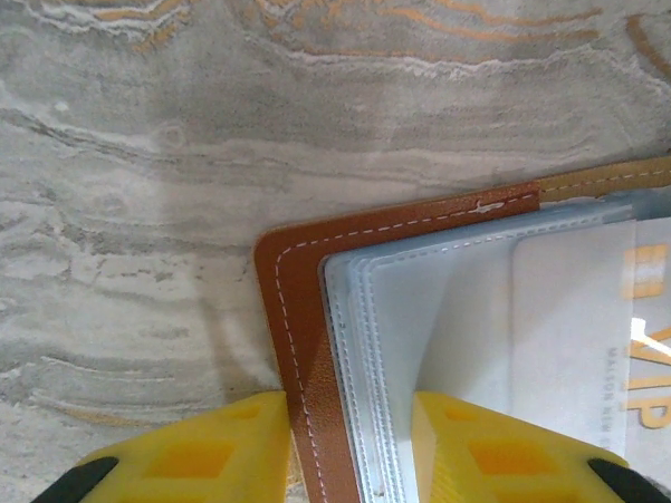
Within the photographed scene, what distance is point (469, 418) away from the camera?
0.07 m

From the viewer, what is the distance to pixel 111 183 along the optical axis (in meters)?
0.07

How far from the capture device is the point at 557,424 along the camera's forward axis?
4.22 inches

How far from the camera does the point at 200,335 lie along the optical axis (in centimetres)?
8.8

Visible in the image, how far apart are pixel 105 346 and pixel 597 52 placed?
110 mm

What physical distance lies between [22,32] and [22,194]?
0.03m

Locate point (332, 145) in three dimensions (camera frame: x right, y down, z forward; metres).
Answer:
(-0.001, -0.019, 0.080)

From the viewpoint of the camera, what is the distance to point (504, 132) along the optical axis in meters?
0.08

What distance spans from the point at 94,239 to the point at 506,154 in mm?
79

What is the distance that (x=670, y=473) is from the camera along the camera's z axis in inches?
4.35

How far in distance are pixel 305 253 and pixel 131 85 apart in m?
0.04

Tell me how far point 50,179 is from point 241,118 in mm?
33

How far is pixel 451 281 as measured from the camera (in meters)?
0.09

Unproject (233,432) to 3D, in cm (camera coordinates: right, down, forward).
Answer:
(-1.7, 3.0, 7.2)

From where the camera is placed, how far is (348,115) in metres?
0.08

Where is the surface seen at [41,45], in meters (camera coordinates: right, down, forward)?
(-0.045, -0.031, 0.067)

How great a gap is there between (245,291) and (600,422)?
9.8cm

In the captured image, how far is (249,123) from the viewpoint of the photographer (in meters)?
0.08
